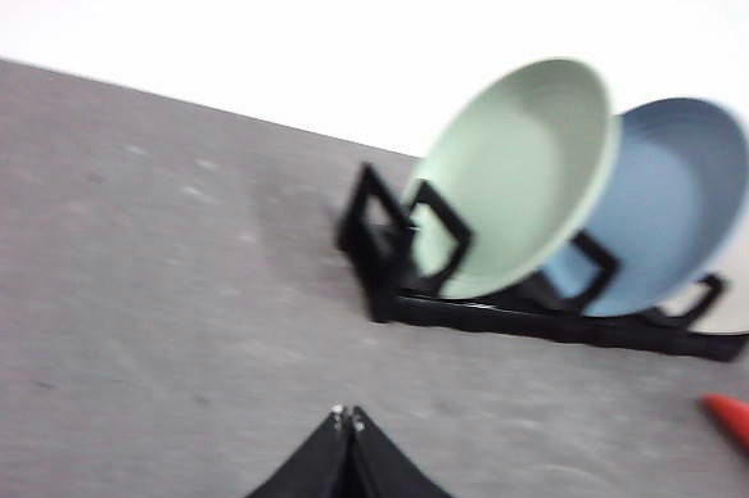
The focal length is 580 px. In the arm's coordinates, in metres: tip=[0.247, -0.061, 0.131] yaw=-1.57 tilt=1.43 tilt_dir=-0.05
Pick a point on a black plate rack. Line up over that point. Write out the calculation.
Black plate rack: pixel (527, 308)
Spot straight below the gripper: below the image
Gap right in the image ≈ 0.193 m
Gap up in the image ≈ 0.330 m
Image right, in the arm's axes = (cos(yaw), sin(yaw)) = (cos(-1.57), sin(-1.57)) = (0.001, -1.000)
Image up, in the arm's axes = (-sin(yaw), cos(yaw)) = (1.000, 0.001)
Move = gap right × image right + gap up × image up = 0.193 × (0.001, -1.000) + 0.330 × (1.000, 0.001) = (0.330, -0.193) m
Goal = tip + move = (0.247, -0.061) + (0.330, -0.193) = (0.577, -0.254) m
Distance to move = √(0.330² + (-0.193)²) = 0.382 m
Lined up before the move (within 0.02 m)? 0.382 ≥ 0.02, so no
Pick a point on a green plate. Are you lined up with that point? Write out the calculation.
Green plate: pixel (522, 161)
Spot straight below the gripper: below the image
Gap right in the image ≈ 0.144 m
Gap up in the image ≈ 0.364 m
Image right, in the arm's axes = (cos(yaw), sin(yaw)) = (cos(-1.57), sin(-1.57)) = (0.001, -1.000)
Image up, in the arm's axes = (-sin(yaw), cos(yaw)) = (1.000, 0.001)
Move = gap right × image right + gap up × image up = 0.144 × (0.001, -1.000) + 0.364 × (1.000, 0.001) = (0.364, -0.144) m
Goal = tip + move = (0.247, -0.061) + (0.364, -0.144) = (0.611, -0.205) m
Distance to move = √(0.364² + (-0.144)²) = 0.391 m
Lined up (within 0.02 m)? 0.391 ≥ 0.02, so no
